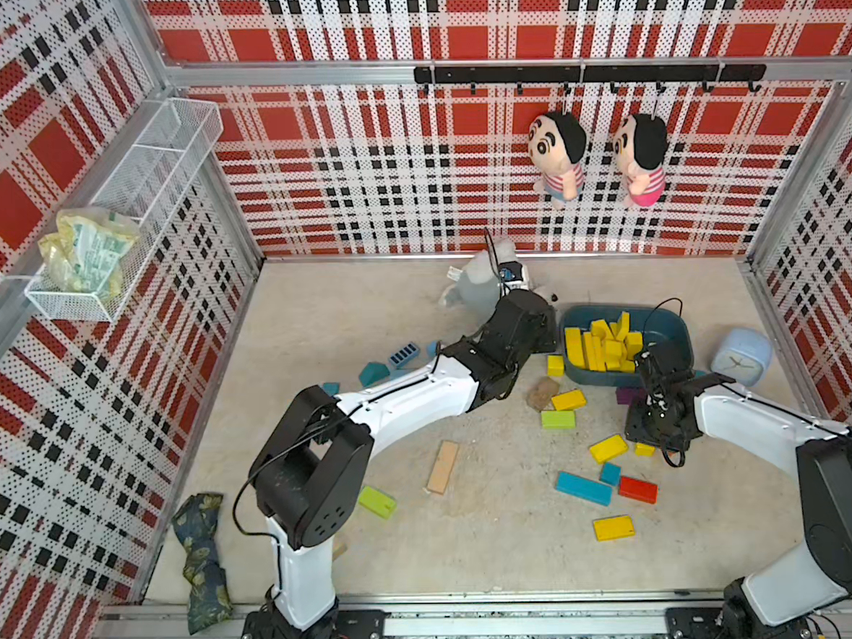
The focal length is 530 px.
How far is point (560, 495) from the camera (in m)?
0.896
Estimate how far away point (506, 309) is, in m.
0.672
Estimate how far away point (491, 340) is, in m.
0.700
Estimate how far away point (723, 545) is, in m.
0.838
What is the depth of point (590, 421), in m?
0.976
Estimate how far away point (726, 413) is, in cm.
61.4
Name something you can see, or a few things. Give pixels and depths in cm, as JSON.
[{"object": "yellow block", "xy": [616, 528], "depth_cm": 84.6}, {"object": "long natural wood block", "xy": [439, 482], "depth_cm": 89.2}, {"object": "long teal block", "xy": [575, 486], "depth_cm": 89.2}, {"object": "red rectangular block", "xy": [644, 493], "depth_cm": 88.6}]
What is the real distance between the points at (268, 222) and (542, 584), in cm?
92.5
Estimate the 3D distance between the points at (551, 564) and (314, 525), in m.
0.477
